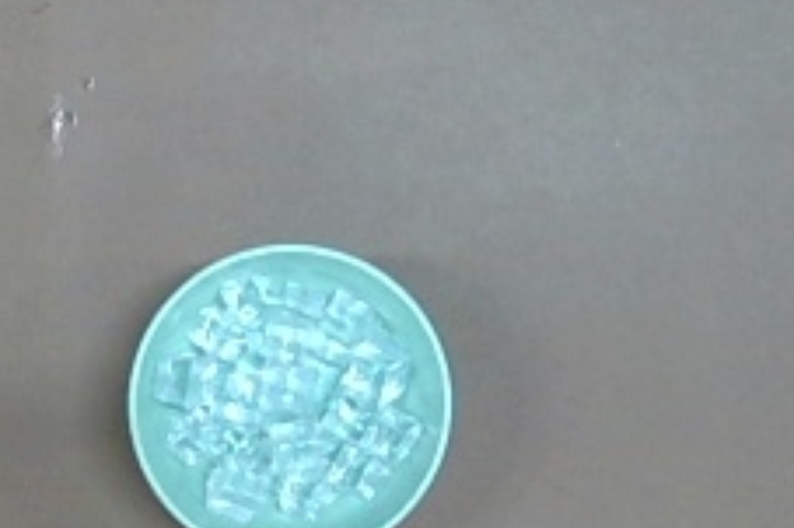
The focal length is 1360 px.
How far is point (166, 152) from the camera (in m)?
0.606
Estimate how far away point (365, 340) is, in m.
0.589
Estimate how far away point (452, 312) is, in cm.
61.0
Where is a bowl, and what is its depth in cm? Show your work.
Location: (292, 407)
Edge pixels: (127, 405), (452, 405)
Size in pixels = 452 - 127 = 325 px
Actual size ≈ 13.8 cm
Depth = focal length · actual size / size in pixels = 1360 · 13.8 / 325 = 57.7 cm
